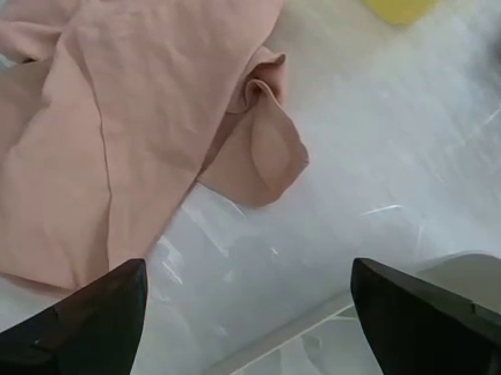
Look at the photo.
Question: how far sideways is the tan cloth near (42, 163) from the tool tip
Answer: left 12.5 cm

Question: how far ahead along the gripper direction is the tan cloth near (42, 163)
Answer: 14.3 cm

